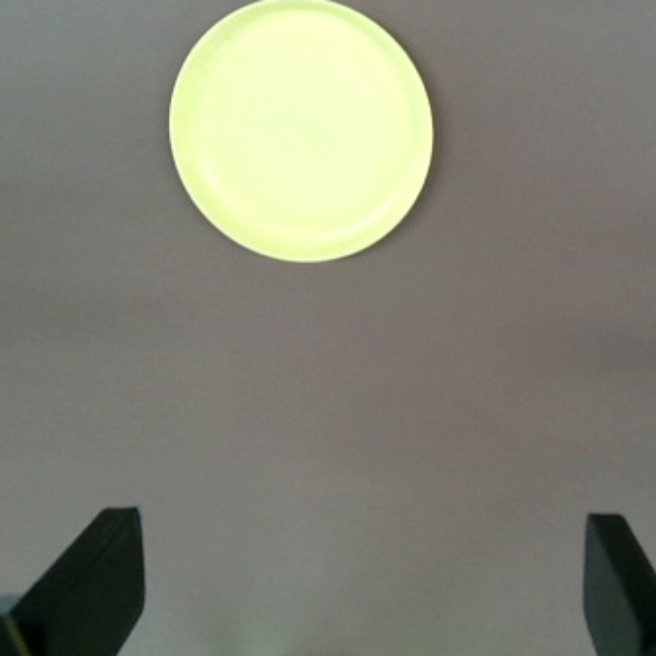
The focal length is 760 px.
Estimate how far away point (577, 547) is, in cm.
63.3
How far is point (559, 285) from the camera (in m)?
0.572
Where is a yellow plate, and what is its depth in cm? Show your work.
Location: (302, 123)
Endpoints: (170, 129), (431, 129)
Size in pixels = 431 − 170 = 261 px
Physical size ≈ 18.7 cm
Depth = focal length × physical size ÷ size in pixels = 760 × 18.7 ÷ 261 = 54.5 cm
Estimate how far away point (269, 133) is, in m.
0.546
